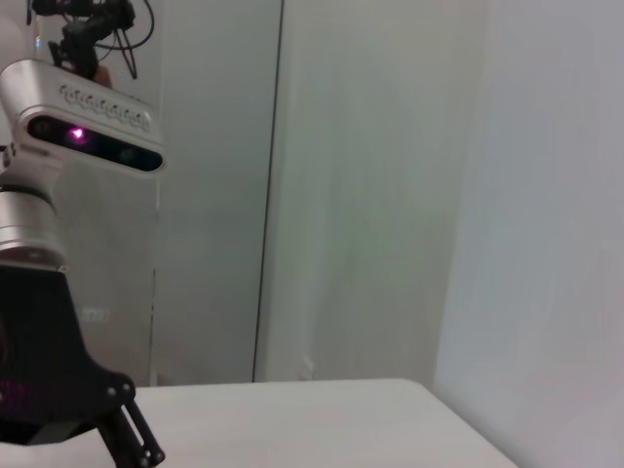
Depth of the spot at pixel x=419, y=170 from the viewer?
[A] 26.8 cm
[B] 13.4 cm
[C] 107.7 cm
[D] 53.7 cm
[C]
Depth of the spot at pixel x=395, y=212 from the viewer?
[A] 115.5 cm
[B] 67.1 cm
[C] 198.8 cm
[A]
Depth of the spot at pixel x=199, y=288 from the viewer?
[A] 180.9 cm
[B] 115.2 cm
[A]
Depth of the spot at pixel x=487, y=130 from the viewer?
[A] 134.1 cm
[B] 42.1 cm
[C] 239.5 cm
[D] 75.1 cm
[D]
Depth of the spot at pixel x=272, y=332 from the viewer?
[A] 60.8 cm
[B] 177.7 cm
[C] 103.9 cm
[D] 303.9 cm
[B]
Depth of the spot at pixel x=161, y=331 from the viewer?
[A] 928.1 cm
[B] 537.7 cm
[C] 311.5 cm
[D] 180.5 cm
[D]
